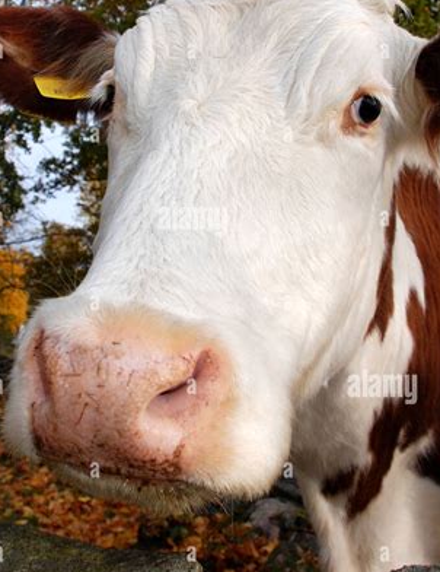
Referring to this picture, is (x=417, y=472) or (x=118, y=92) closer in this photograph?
(x=118, y=92)

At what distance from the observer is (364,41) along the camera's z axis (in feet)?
8.16

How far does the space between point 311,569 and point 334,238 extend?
435 cm

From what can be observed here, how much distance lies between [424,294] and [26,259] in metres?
19.8

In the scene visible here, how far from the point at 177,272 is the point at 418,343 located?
1.85m

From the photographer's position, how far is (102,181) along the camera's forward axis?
1247 cm

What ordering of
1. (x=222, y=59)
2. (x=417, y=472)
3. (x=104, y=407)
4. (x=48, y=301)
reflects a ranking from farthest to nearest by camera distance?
(x=417, y=472) → (x=222, y=59) → (x=48, y=301) → (x=104, y=407)

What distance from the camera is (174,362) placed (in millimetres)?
1510

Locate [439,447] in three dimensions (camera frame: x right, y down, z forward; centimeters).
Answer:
(96, 71, 328)

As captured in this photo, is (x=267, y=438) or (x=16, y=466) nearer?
(x=267, y=438)

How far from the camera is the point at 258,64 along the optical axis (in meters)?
2.34

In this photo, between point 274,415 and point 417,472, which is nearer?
point 274,415

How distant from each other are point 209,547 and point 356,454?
14.2 feet

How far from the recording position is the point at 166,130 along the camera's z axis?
2151 mm

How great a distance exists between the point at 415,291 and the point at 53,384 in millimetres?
2150

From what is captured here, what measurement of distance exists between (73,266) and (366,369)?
12236 mm

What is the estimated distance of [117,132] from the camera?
101 inches

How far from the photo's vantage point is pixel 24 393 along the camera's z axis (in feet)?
5.36

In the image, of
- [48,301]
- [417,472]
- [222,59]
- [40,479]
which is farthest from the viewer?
[40,479]

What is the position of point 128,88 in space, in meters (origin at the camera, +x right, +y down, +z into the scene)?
(-0.31, -0.68, 2.45)

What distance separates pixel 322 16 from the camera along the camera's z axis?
253 cm

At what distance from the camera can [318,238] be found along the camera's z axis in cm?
221

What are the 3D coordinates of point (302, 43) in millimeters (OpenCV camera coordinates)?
(276, -812, 2410)
